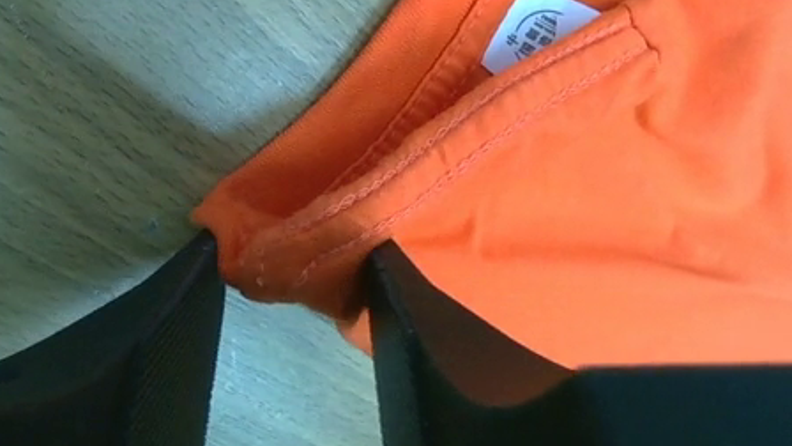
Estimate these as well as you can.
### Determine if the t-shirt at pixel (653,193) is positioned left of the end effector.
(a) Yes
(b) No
(b)

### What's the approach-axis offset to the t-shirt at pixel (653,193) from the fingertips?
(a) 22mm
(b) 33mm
(b)

